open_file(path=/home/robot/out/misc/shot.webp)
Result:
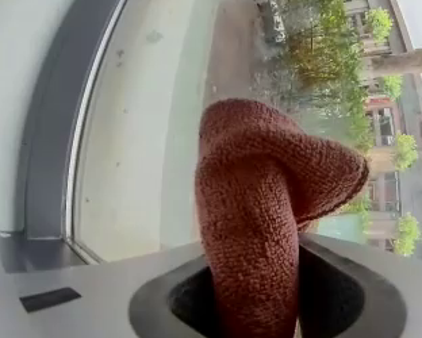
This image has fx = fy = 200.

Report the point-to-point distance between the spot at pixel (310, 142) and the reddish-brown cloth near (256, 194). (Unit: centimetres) 3.2 cm.
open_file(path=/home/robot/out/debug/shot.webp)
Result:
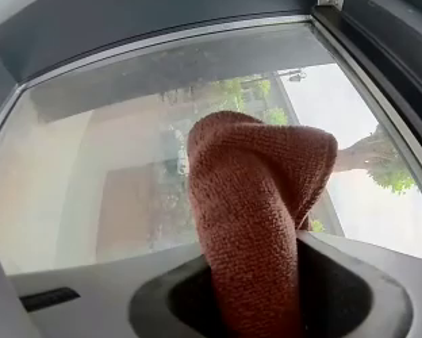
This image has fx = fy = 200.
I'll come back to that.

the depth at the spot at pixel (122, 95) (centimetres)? 28.3 cm.
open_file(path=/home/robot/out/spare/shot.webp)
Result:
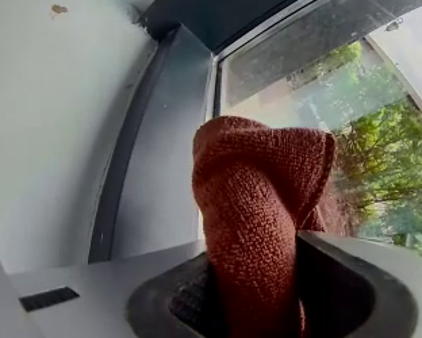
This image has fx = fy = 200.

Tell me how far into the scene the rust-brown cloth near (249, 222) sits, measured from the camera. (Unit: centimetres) 8.0 cm.
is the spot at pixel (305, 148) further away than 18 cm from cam No.
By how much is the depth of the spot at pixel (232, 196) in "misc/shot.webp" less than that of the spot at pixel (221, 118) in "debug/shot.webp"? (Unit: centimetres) 2.8 cm.
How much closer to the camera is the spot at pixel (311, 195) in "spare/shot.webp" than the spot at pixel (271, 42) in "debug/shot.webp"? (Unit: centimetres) 16.9 cm.
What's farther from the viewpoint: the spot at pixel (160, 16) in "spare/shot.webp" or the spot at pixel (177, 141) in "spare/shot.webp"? The spot at pixel (160, 16) in "spare/shot.webp".
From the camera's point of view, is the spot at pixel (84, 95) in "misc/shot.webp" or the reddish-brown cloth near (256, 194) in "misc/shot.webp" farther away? The spot at pixel (84, 95) in "misc/shot.webp".
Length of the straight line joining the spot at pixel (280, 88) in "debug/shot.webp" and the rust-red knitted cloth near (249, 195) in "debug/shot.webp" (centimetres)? 18.6 cm.
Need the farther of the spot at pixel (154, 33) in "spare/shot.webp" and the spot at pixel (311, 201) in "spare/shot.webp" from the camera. The spot at pixel (154, 33) in "spare/shot.webp".
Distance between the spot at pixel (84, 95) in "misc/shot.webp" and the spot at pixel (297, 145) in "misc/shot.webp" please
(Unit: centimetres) 42.6 cm.
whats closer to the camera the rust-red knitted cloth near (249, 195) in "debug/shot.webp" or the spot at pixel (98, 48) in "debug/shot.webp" The rust-red knitted cloth near (249, 195) in "debug/shot.webp".
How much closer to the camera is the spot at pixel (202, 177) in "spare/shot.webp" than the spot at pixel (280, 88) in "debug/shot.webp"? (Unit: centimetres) 12.4 cm.
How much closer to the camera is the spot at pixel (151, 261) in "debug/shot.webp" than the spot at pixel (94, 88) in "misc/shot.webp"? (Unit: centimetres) 30.4 cm.
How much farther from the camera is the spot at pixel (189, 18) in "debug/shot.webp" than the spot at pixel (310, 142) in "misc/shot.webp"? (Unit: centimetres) 18.6 cm.
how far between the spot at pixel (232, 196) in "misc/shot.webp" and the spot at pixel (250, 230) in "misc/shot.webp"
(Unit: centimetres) 1.4 cm.
